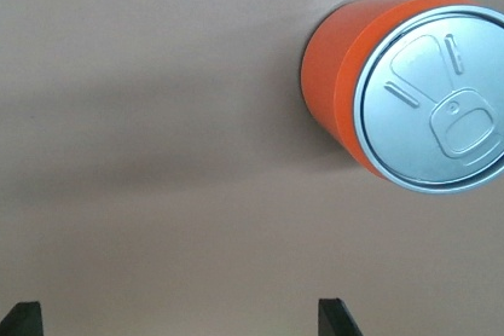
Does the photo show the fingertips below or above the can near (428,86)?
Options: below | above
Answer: below
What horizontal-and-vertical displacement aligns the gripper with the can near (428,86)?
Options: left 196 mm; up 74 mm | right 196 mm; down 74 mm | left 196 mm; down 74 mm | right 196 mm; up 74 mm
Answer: right 196 mm; up 74 mm
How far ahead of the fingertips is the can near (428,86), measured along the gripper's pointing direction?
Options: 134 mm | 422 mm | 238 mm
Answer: 238 mm
